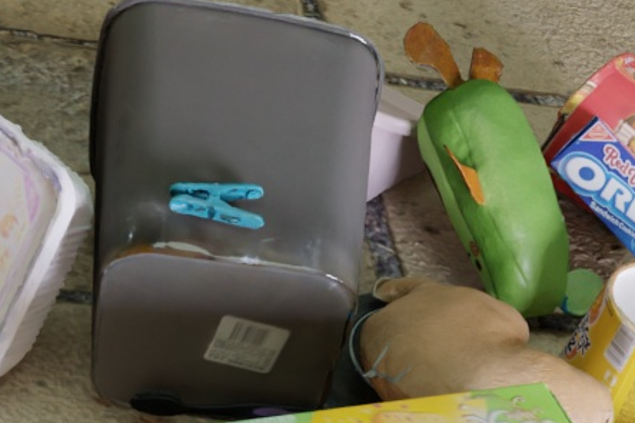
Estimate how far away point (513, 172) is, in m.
0.98
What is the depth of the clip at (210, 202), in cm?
75.7
